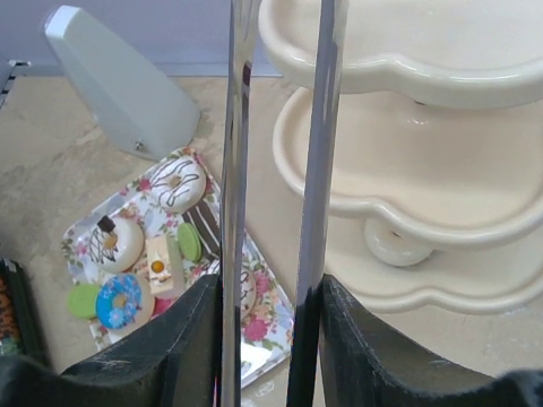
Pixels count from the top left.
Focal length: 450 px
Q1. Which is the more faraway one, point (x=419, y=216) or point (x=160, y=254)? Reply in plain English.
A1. Looking at point (x=419, y=216) and point (x=160, y=254), the one further back is point (x=160, y=254).

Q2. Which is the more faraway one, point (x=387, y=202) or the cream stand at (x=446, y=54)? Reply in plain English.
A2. Looking at point (x=387, y=202) and the cream stand at (x=446, y=54), the one further back is point (x=387, y=202).

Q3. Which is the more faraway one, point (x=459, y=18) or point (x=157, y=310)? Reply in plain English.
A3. Looking at point (x=459, y=18) and point (x=157, y=310), the one further back is point (x=157, y=310).

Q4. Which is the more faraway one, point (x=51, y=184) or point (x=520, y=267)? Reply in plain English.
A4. Looking at point (x=51, y=184) and point (x=520, y=267), the one further back is point (x=51, y=184).

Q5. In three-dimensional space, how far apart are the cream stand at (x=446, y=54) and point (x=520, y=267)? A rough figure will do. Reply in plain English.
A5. Measured in 3D, the distance from the cream stand at (x=446, y=54) to point (x=520, y=267) is 26 cm.

